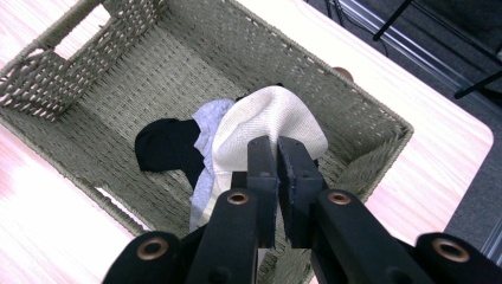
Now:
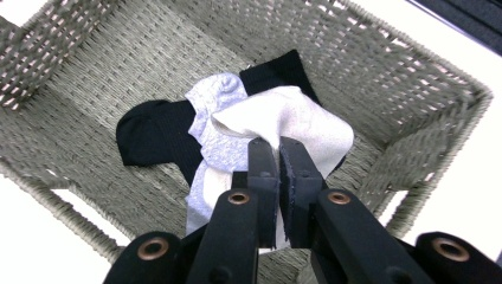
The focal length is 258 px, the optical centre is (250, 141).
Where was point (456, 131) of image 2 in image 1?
[388, 155]
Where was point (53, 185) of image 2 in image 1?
[94, 184]
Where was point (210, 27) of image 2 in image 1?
[213, 61]
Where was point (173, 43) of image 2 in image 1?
[183, 72]
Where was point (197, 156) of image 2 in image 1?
[200, 165]
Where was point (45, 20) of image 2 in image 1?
[85, 54]
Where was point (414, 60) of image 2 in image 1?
[364, 102]
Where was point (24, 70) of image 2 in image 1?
[64, 91]
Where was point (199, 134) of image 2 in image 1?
[202, 147]
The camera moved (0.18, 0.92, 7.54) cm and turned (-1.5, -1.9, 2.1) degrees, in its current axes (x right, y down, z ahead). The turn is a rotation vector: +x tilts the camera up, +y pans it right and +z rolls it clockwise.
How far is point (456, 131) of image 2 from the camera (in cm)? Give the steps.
In image 1: (388, 155)
Lens distortion: small
With the camera's turn undone = (388, 155) rotated by (1.5, 1.9, -2.1) degrees = (399, 143)
Shift in x = 399 - 456 = -57 px
Pixels from centre = 399 - 250 = 149 px
Depth = (focal length * move right - pixels from centre * move ahead) / shift = (258 * 0.18 - 149 * 7.54) / (-57) = (46.44 - 1123.46) / (-57) = -1077.02 / (-57) = 18.9 cm
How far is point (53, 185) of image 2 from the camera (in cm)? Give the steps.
In image 1: (94, 184)
Lens distortion: small
With the camera's turn undone = (94, 184) rotated by (1.5, 1.9, -2.1) degrees = (108, 182)
Shift in x = 108 - 53 = 55 px
Pixels from centre = 108 - 250 = -142 px
Depth = (focal length * move right - pixels from centre * move ahead) / shift = (258 * 0.18 - (-142) * 7.54) / 55 = (46.44 - (-1070.68)) / 55 = 1117.12 / 55 = 20.3 cm
